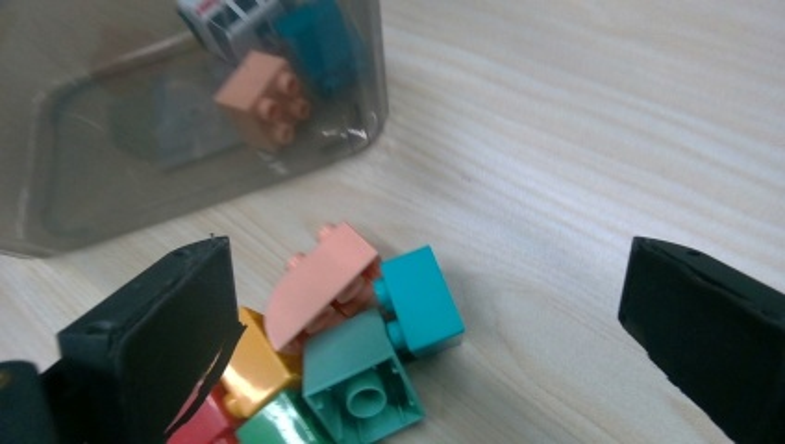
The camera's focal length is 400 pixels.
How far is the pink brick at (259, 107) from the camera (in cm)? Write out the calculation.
Physical span ≈ 3.6 cm
Edges: (239, 128), (294, 73)
Span in pixels = √((294 - 239)² + (128 - 73)²) = 78 px
Distance = focal length × physical span / span in pixels = 400 × 3.6 / 78 = 18.5 cm
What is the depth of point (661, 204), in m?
0.168
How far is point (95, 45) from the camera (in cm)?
25.7
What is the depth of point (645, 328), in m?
0.084
